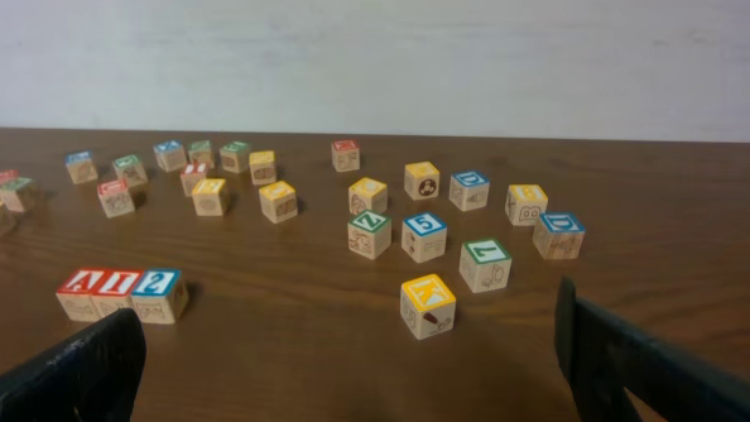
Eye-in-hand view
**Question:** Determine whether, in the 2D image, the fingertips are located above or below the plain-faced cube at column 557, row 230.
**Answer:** below

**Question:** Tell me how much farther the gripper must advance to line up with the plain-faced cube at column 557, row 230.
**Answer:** 23.7 cm

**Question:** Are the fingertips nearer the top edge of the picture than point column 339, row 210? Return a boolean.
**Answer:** false

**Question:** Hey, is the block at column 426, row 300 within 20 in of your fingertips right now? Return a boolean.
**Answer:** true

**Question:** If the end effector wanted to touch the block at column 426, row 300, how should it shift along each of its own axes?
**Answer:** right 5.9 cm, down 12.0 cm and forward 16.3 cm

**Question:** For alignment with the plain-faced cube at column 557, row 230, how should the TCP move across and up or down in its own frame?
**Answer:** right 18.5 cm and down 10.5 cm

